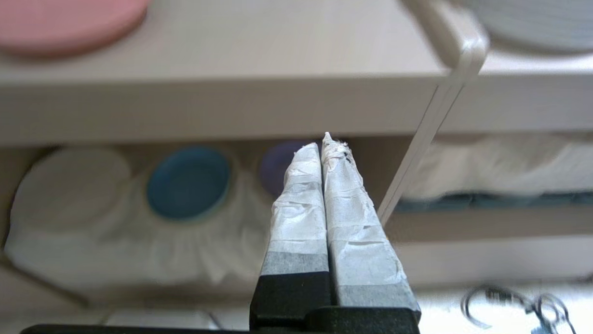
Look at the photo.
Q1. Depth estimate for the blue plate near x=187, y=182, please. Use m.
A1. ~0.731 m

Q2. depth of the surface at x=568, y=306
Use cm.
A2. ~98.8 cm

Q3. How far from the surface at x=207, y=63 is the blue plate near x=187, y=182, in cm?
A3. ~46.2 cm

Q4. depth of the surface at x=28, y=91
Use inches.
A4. ~12.1 in

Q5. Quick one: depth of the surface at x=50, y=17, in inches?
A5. ~14.4 in

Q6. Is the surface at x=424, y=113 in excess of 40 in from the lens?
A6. Nope

